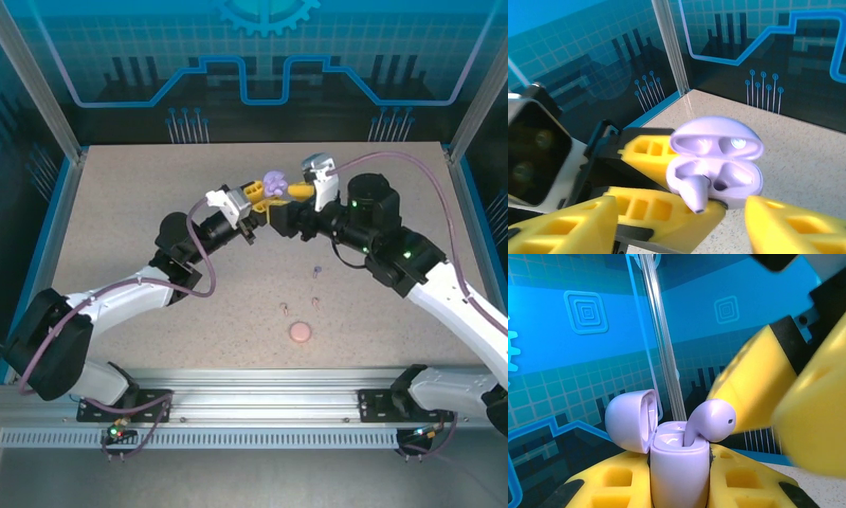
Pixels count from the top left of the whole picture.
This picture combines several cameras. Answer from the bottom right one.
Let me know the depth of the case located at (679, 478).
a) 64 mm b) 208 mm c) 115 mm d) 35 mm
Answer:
a
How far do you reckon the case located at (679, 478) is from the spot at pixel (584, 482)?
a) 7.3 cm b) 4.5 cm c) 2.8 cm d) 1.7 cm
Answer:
c
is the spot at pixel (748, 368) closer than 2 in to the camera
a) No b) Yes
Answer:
a
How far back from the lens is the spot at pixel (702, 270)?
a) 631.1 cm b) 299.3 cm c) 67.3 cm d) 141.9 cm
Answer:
c
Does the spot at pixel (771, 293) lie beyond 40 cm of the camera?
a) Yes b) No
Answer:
a
